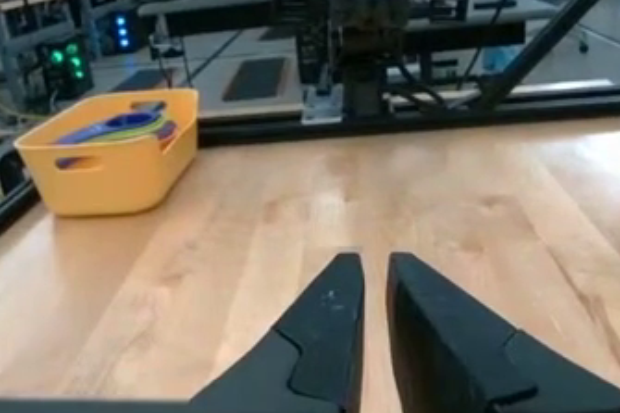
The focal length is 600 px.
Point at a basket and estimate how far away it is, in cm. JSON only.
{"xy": [99, 178], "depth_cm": 56.5}
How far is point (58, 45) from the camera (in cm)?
468.0
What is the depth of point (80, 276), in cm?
48.2
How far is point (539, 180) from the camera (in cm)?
56.9
